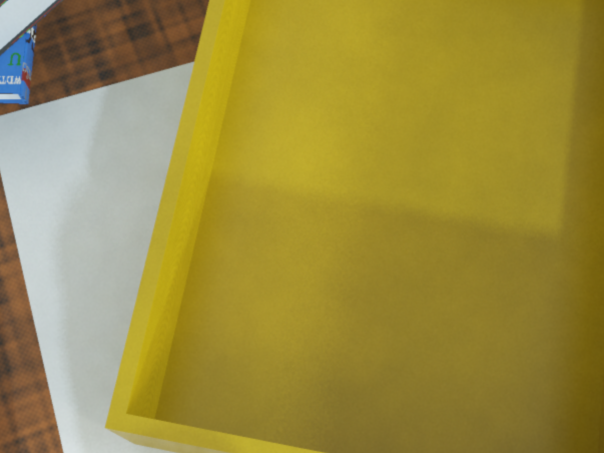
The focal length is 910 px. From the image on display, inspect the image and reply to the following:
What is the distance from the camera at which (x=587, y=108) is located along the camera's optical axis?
462 millimetres

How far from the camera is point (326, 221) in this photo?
441mm

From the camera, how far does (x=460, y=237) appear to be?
0.439 meters

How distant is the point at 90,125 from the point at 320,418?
0.186 meters

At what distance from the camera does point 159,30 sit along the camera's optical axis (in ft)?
1.563

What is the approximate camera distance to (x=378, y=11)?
0.478 meters

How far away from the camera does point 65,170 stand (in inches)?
17.73

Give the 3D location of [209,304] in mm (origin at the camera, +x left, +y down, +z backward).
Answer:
(44, 37, -427)

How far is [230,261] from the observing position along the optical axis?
1.423ft

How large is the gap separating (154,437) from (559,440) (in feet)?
0.607

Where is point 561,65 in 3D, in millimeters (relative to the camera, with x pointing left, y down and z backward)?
(-133, -82, -469)

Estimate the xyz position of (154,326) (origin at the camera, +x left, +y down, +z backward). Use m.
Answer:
(0.060, 0.041, -0.370)

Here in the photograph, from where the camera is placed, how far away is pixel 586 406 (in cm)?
41.5

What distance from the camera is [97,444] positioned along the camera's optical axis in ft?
1.342
